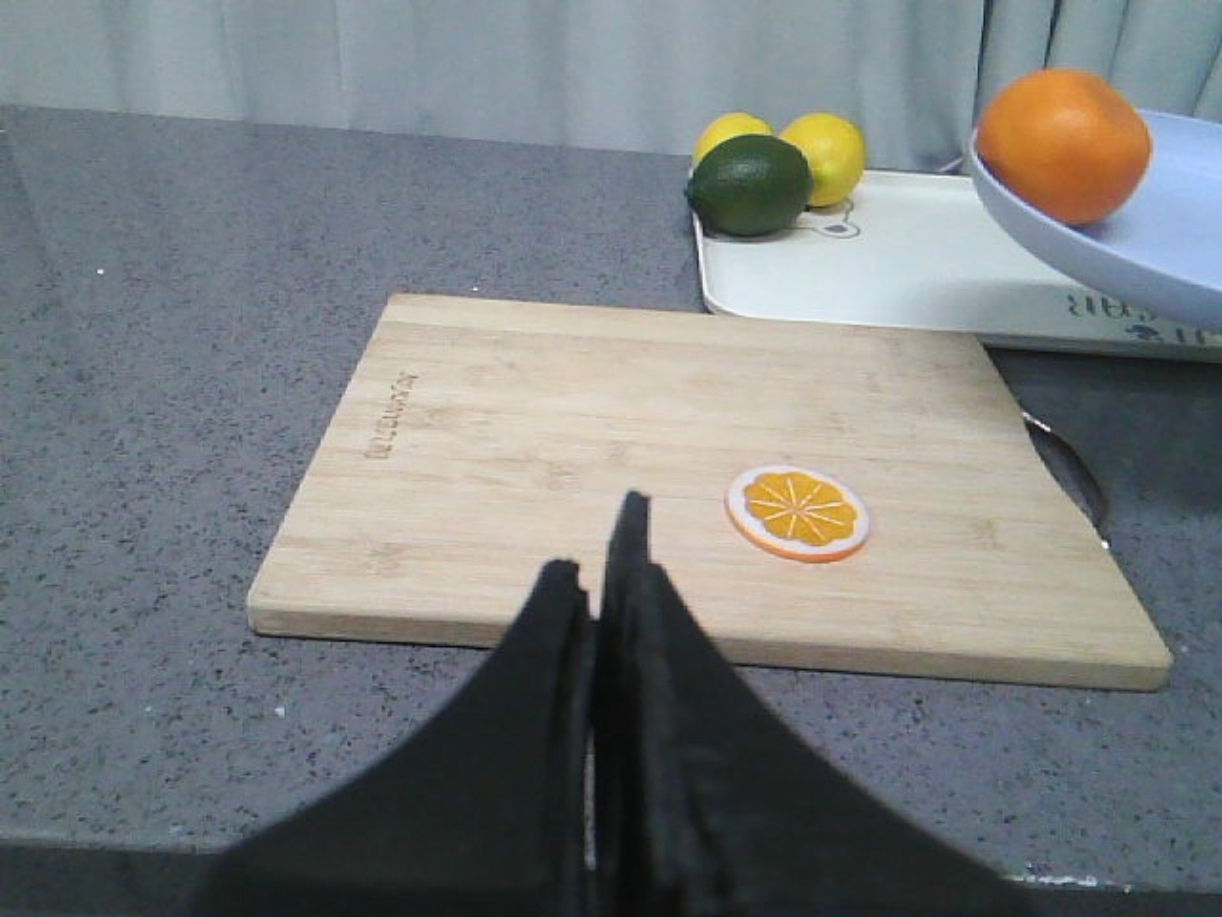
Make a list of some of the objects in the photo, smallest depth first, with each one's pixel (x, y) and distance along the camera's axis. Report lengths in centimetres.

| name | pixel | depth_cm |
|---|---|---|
| orange slice | [791, 512] | 38.1 |
| orange fruit | [1068, 144] | 41.0 |
| wooden cutting board | [472, 446] | 41.2 |
| light blue bowl | [1159, 253] | 43.3 |
| white tray | [905, 251] | 65.4 |
| yellow lemon | [833, 146] | 67.3 |
| yellow lemon | [739, 123] | 69.9 |

